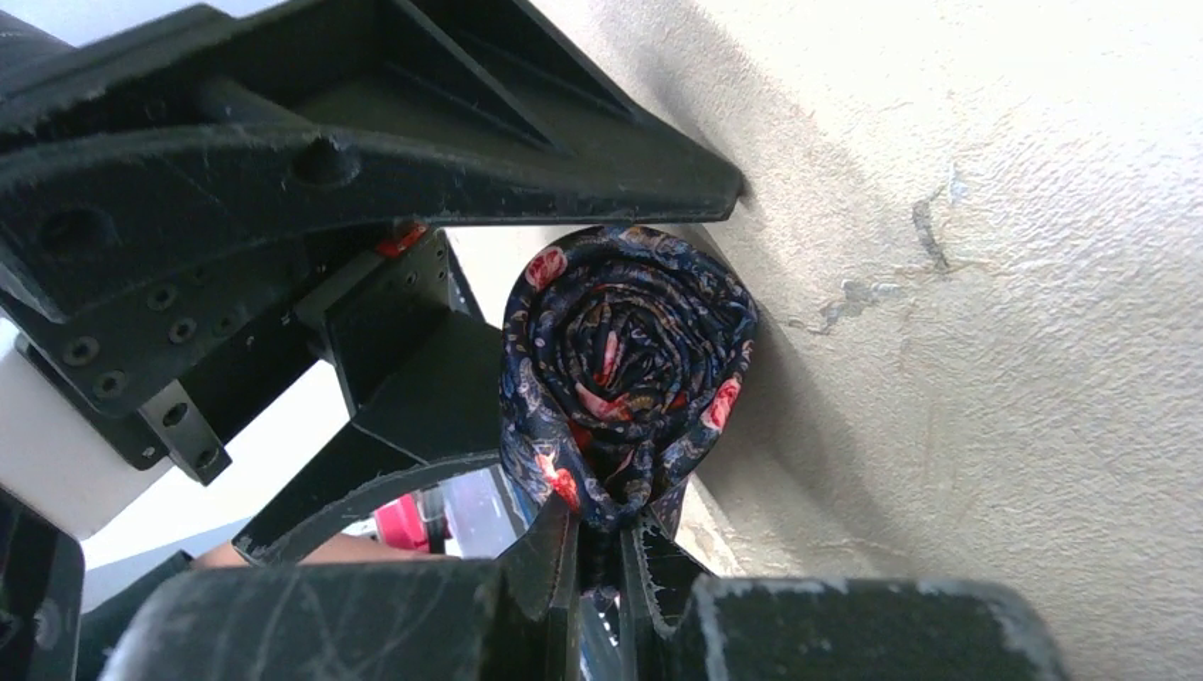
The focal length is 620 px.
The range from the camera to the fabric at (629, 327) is 5.4 inches.
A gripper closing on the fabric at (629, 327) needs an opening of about 2.0 inches.
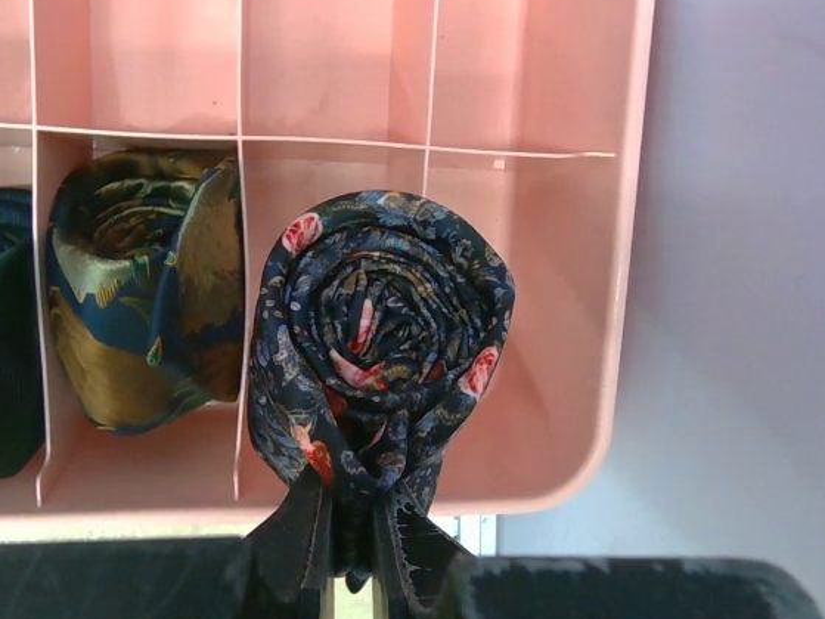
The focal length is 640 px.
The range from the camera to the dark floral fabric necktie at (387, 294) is 5.3 inches.
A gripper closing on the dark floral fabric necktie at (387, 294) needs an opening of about 1.9 inches.
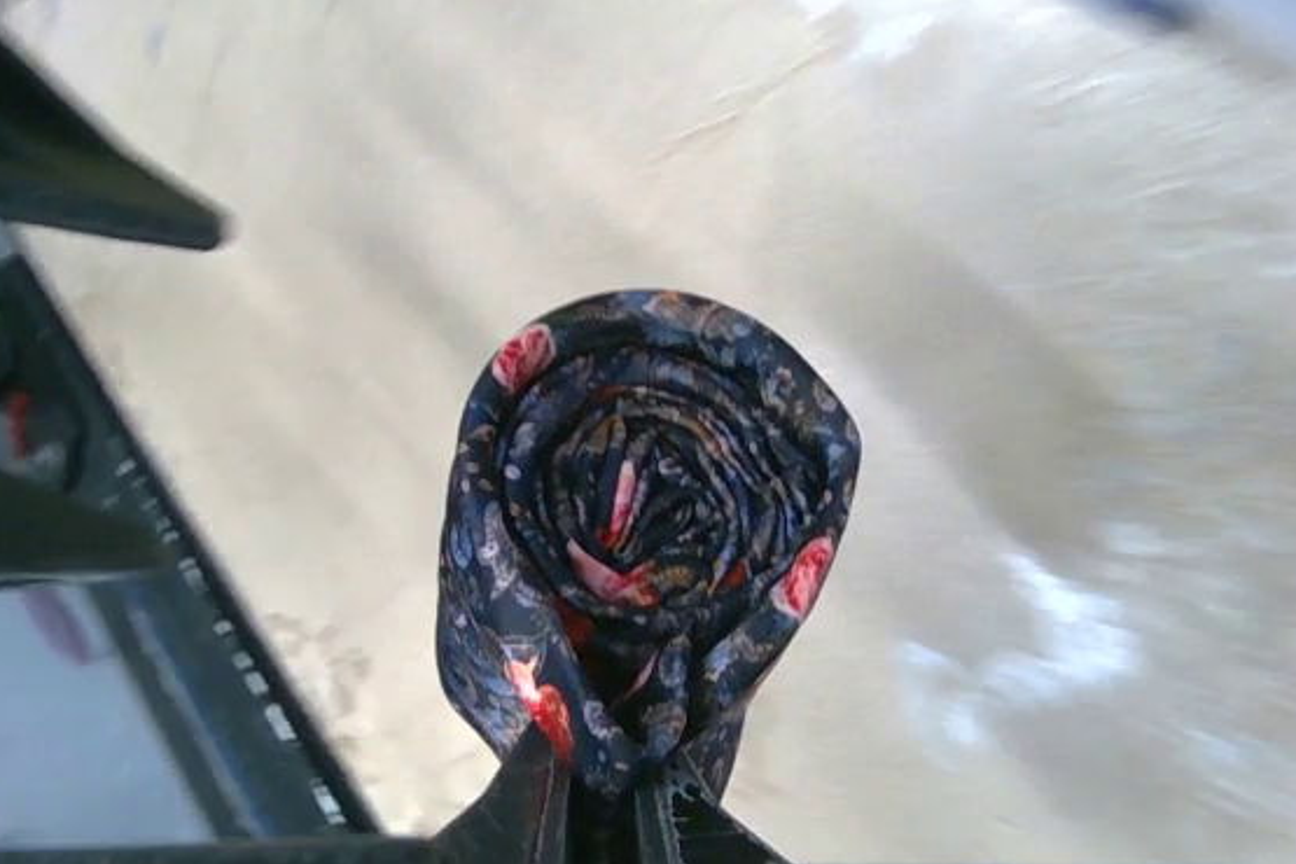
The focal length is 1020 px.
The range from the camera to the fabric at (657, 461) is 5.4 inches.
